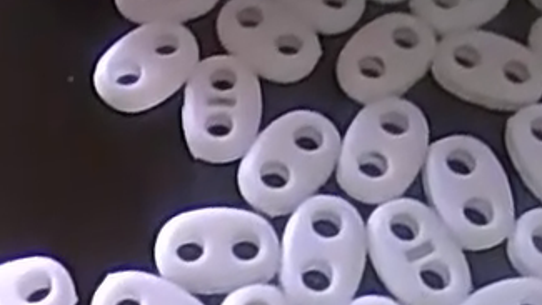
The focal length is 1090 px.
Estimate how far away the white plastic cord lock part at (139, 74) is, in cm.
21.8
